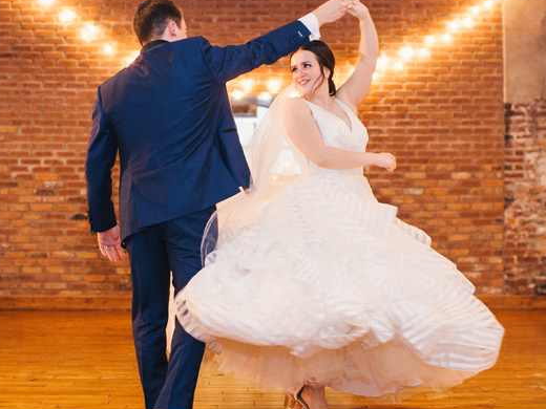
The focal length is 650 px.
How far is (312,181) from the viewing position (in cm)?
265

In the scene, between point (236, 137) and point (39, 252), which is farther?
point (39, 252)

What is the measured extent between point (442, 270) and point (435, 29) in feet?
13.7

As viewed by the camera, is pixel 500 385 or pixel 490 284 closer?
pixel 500 385

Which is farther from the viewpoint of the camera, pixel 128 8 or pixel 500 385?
pixel 128 8

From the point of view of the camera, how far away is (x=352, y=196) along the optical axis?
2.61 metres

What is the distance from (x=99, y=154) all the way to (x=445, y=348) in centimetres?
142

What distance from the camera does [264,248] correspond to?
2.34 metres

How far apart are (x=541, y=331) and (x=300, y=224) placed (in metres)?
3.18

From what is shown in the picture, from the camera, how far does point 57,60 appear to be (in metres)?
5.94

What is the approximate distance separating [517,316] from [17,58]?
503 centimetres

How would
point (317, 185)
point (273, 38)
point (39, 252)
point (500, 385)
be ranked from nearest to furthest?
point (273, 38), point (317, 185), point (500, 385), point (39, 252)

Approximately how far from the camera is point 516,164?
20.0 ft

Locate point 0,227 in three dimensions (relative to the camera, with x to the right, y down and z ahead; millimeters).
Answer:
(-2517, 208, 5906)

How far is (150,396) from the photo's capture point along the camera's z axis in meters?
2.32

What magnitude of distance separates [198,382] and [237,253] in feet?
4.39

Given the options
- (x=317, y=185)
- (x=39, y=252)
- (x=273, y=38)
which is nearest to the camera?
(x=273, y=38)

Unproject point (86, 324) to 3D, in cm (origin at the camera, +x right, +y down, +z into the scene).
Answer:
(-149, 96, 513)

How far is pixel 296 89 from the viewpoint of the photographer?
112 inches

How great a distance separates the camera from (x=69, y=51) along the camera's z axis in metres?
5.95

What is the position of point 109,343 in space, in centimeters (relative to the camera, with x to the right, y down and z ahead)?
(-111, 94, 435)

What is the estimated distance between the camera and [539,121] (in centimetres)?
610

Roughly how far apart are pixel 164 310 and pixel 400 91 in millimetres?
4273
